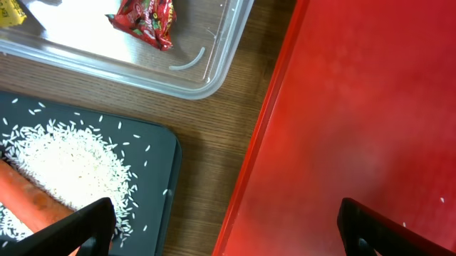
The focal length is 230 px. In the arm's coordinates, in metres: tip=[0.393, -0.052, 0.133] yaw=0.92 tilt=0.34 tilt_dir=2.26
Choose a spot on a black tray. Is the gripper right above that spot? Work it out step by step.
Black tray: pixel (159, 175)
Where the gripper would land: (216, 143)
Gap right in the picture: about -0.057 m
Gap up in the picture: about -0.032 m
Picture right, in the arm's axes = (cos(yaw), sin(yaw)) = (cos(0.92), sin(0.92)) = (0.606, 0.796)
Picture up, in the arm's axes = (-sin(yaw), cos(yaw)) = (-0.796, 0.606)
Move = gap right * picture right + gap up * picture up = -0.057 * (0.606, 0.796) + (-0.032) * (-0.796, 0.606) = (-0.009, -0.065) m
New position = tip + move = (0.393, -0.052) + (-0.009, -0.065) = (0.384, -0.117) m
Length of the move = sqrt((-0.009)^2 + (-0.065)^2) = 0.066 m
Lined up (within 0.02 m)? 0.066 >= 0.02, so no
